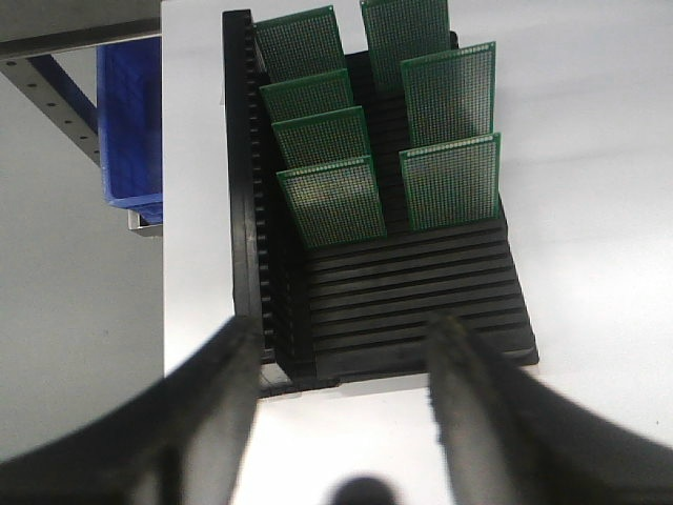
Range to the black rack at pixel [410, 305]? Give it in millimeters. Digits only.
343
What distance is there between the black rack at pixel [410, 305] and pixel [443, 153]? Give it in millimeters. Digits only.
103
Does pixel [227, 291] fall at a range of less than 200 millimeters from the camera? Write 1 for yes and 0 for no.
0
Taking depth into account, what's the distance between pixel [305, 101] and pixel [227, 291]? Give it in millimeters. Digits only.
149
Give the depth of pixel [146, 354] relative to the camera. Give it in millimeters. Digits only.
1064
How far are pixel [185, 320] and pixel [399, 279] from each other? Give it in millimeters. Digits only.
158
